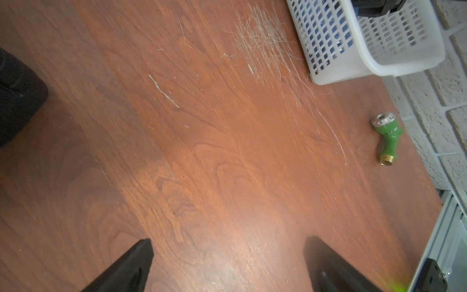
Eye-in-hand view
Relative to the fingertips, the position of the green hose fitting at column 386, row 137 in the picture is higher.
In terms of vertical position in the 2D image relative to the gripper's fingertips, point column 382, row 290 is further down.
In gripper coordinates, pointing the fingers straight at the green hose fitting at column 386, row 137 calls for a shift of 34.1 cm to the right and 5.3 cm down.
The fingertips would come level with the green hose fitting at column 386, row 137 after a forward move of 26.5 cm.
